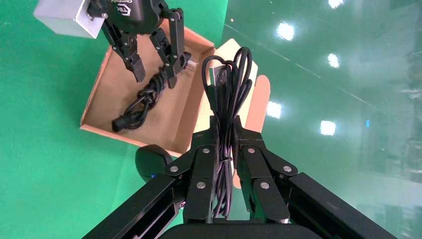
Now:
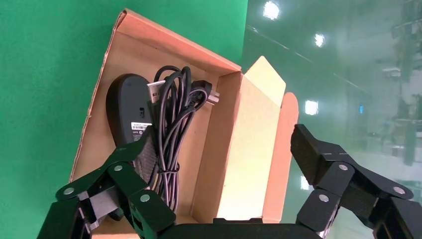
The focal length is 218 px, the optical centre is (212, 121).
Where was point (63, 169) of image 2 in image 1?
[86, 94]
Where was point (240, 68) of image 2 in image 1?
[213, 45]
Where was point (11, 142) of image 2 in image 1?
[59, 71]
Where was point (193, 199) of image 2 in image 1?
[174, 139]
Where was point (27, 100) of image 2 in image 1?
[70, 49]
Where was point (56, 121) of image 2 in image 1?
[85, 64]
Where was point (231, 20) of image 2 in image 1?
[212, 16]
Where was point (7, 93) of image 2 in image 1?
[60, 43]
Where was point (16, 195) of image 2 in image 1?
[58, 103]
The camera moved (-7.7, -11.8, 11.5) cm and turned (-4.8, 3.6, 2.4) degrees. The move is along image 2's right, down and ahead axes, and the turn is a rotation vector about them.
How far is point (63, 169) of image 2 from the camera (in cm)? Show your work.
Same point in image 1: (86, 94)
Lens distortion: small
Without the rotation = (86, 94) rotated by (4.8, -3.6, -2.4) degrees = (64, 80)
Parallax in y = 80 − 169 = -89 px
Pixels from centre = 80 − 121 = -41 px
Depth = (focal length × move down − pixels from centre × move ahead) ÷ parallax = (218 × (-11.8) − (-41) × 11.5) ÷ (-89) = (-2572.4 − (-471.5)) ÷ (-89) = -2100.9 ÷ (-89) = 23.6 cm
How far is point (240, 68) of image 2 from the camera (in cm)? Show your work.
Same point in image 1: (213, 45)
Lens distortion: small
Without the rotation = (213, 45) rotated by (4.8, -3.6, -2.4) degrees = (195, 24)
Parallax in x = 195 − 240 = -45 px
Pixels from centre = 195 − 212 = -17 px
Depth = (focal length × move right − pixels from centre × move ahead) ÷ parallax = (218 × (-7.7) − (-17) × 11.5) ÷ (-45) = (-1678.6 − (-195.5)) ÷ (-45) = -1483.1 ÷ (-45) = 33.0 cm
